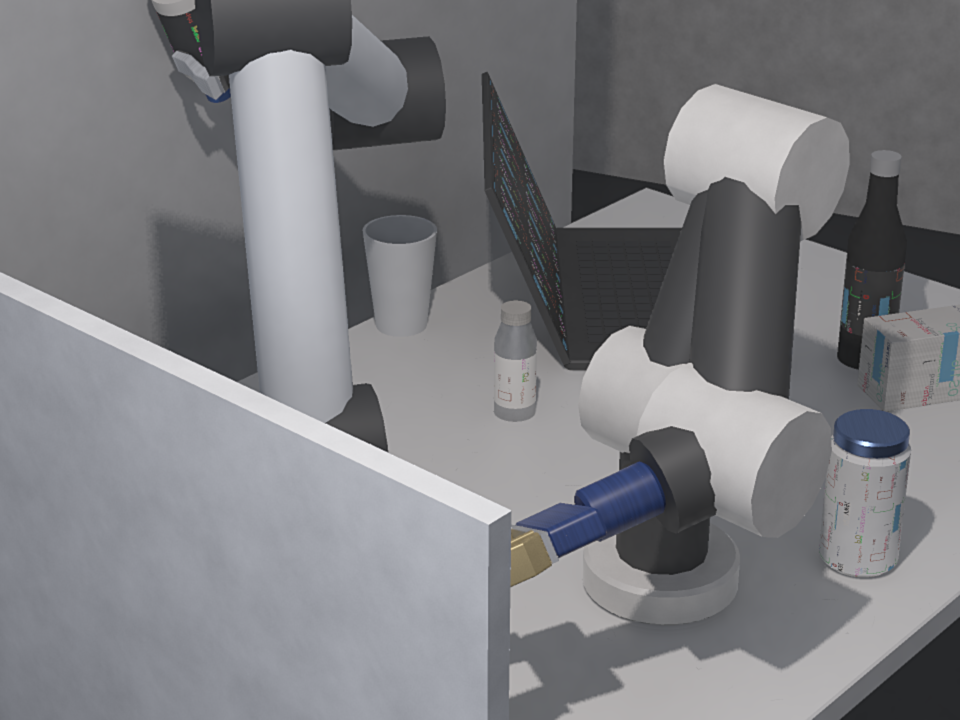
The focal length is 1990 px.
- Now find how far pixel (859, 518) is from the cup at (400, 272). I need it in feet.
- about 2.0 feet
- Range to the cup at (400, 272)? I need it in feet.
- about 7.0 feet
- is the camera less than 9 feet away from the jar at (865, 493)
(Y/N)
- Y
- Does the gap between the lens and pixel (955, 635) exceed 20 feet? (Y/N)
- N
- i need the depth for the bottle at (873, 258)
I need it in feet.
- about 6.7 feet
